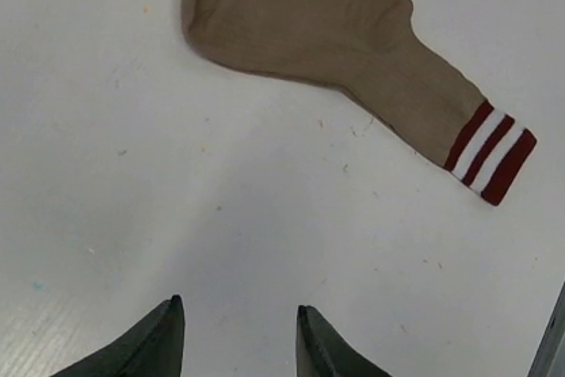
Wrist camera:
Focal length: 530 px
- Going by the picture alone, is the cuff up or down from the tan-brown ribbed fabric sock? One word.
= down
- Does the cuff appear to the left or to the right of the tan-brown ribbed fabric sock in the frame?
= right
